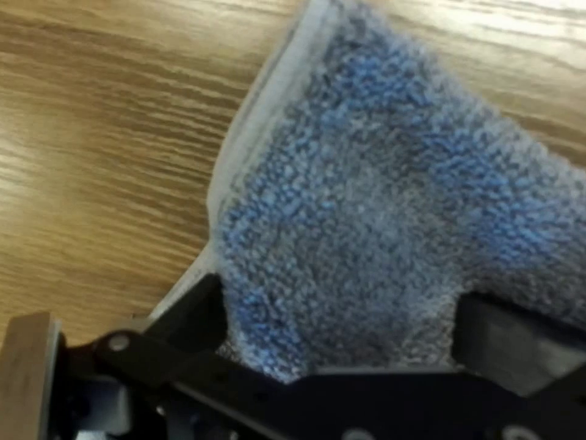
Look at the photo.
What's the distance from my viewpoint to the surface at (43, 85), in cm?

14.9 centimetres.

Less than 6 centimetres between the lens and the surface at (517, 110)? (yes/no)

No.

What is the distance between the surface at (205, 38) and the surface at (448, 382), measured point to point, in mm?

118 millimetres.

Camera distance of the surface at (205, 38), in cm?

14.1 centimetres.

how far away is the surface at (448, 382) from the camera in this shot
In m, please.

0.098 metres.

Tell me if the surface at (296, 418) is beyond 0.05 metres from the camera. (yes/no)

Yes.

